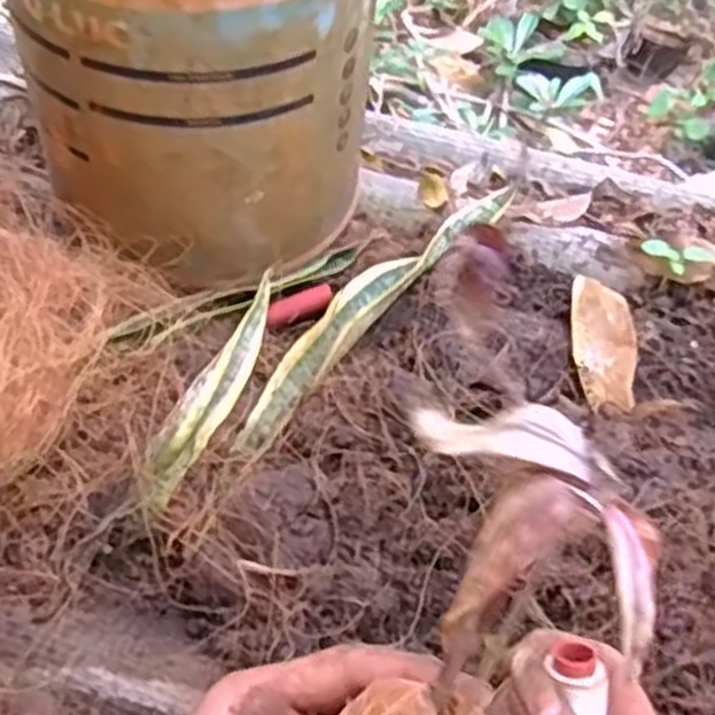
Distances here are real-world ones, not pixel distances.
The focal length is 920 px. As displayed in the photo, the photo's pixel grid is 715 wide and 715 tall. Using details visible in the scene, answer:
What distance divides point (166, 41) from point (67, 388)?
0.15 metres

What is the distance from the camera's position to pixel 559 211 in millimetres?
535

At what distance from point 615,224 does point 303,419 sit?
24.5 centimetres

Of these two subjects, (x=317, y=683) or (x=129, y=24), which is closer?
(x=317, y=683)

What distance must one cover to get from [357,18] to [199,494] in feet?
0.74

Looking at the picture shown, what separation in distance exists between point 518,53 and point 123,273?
1537mm

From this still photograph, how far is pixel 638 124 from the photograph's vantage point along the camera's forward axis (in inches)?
79.54

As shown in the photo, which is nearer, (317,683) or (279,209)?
(317,683)

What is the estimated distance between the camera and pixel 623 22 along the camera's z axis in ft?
6.25

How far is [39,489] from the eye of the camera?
39.6 centimetres

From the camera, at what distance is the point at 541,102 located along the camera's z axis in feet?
4.89

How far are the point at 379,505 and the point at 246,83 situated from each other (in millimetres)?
190

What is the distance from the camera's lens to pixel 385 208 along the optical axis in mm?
538

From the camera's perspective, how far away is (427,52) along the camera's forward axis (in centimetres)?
191.9

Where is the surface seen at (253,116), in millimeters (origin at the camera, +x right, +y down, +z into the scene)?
(-47, -107, 406)

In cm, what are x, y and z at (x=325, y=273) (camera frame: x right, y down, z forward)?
(-1.8, -4.5, 48.7)

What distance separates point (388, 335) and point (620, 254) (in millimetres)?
142

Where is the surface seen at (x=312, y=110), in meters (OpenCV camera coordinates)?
(-0.021, -0.114, 0.423)

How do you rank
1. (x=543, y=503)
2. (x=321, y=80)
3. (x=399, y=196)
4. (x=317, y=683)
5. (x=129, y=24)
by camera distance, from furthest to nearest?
(x=399, y=196) > (x=321, y=80) > (x=129, y=24) > (x=317, y=683) > (x=543, y=503)

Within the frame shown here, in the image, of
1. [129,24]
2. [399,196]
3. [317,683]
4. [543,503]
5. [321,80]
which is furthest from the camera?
[399,196]

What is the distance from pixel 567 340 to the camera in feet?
1.57

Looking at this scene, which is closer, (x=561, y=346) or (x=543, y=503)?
(x=543, y=503)

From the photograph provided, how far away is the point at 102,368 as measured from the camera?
0.42 m
